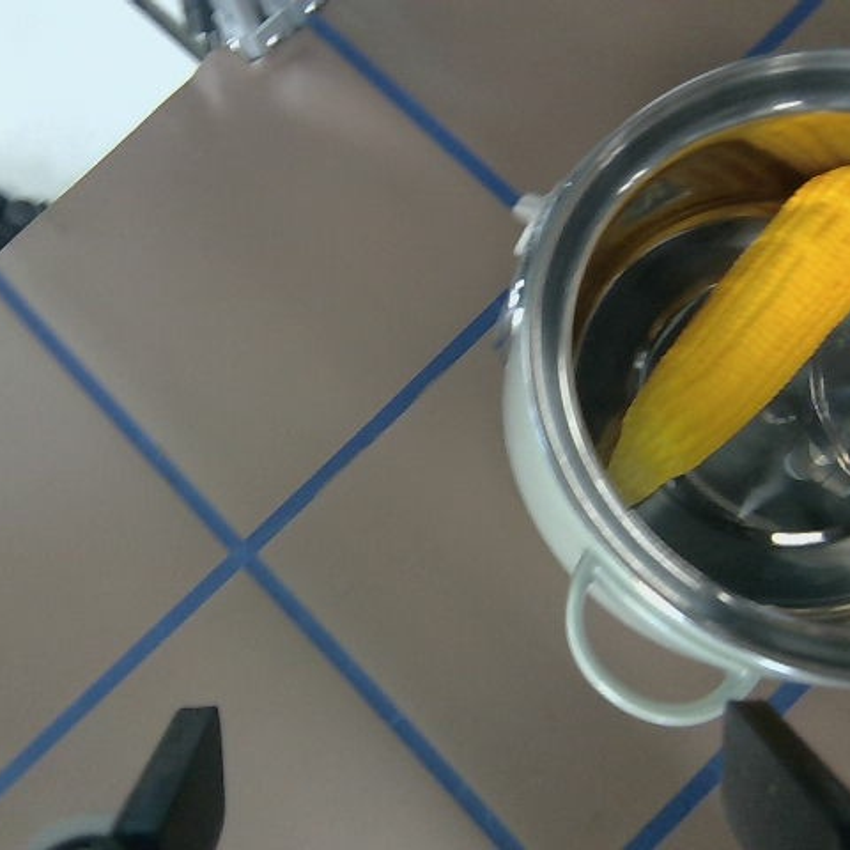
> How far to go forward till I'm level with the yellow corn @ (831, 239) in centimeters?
approximately 18.6 cm
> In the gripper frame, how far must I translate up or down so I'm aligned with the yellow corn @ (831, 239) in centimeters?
up by 11.5 cm
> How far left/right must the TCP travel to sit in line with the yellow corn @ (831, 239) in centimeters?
right by 16.3 cm
